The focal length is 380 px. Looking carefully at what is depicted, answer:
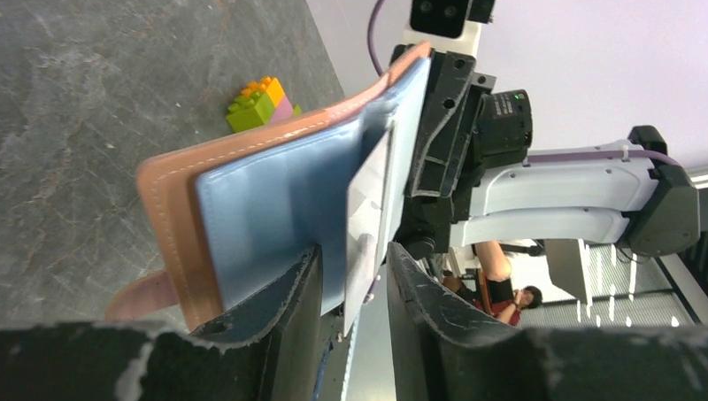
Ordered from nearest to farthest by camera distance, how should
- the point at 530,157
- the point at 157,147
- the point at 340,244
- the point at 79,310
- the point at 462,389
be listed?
the point at 462,389, the point at 340,244, the point at 79,310, the point at 157,147, the point at 530,157

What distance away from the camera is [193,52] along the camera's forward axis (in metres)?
0.313

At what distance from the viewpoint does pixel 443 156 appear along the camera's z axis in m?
0.275

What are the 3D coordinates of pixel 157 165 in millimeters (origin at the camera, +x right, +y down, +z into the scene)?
(-52, -9, 101)

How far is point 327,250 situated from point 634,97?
71.7 centimetres

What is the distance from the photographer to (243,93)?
0.356 meters

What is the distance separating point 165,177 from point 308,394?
0.239 ft

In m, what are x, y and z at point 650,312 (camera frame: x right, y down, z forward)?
(3.544, 1.345, 4.479)

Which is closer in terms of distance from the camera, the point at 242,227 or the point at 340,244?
the point at 242,227

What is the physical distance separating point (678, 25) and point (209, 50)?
667 mm

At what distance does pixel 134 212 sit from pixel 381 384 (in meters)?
0.448

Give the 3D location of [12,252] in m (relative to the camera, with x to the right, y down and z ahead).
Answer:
(-0.152, 0.023, 0.170)

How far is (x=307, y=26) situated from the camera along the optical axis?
22.55 inches

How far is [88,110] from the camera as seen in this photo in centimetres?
21.8

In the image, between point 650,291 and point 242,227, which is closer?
point 242,227

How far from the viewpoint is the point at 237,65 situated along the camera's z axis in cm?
37.2

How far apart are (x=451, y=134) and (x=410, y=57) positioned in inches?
4.47

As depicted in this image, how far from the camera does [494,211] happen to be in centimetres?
42.4

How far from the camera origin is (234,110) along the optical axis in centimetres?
33.6

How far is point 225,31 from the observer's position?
364 mm

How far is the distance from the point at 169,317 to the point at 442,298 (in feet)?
0.692

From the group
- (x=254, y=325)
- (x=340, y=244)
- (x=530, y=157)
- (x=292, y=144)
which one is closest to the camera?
(x=254, y=325)
